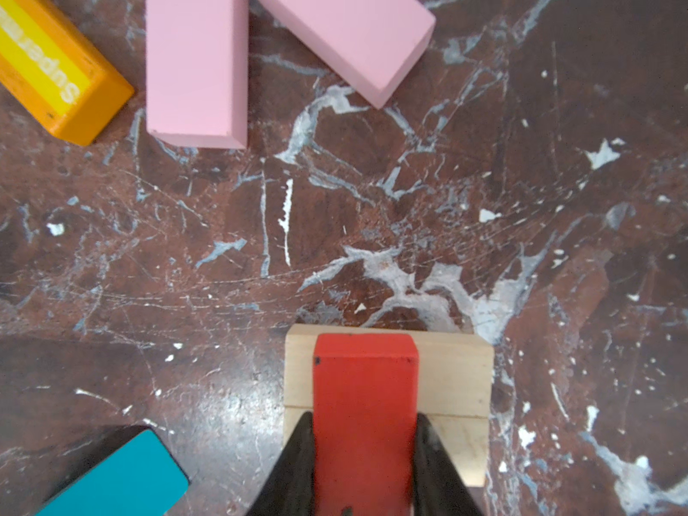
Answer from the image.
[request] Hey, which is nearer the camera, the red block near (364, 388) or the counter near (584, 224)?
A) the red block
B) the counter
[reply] A)
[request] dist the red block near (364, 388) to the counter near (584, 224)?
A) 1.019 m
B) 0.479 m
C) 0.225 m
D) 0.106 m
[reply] D)
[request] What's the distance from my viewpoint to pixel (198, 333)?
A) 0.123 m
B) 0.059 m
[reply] A)
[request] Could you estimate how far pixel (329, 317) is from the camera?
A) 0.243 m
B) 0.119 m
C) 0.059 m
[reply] B)
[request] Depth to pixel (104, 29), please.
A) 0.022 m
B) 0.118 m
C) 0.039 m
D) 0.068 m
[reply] B)
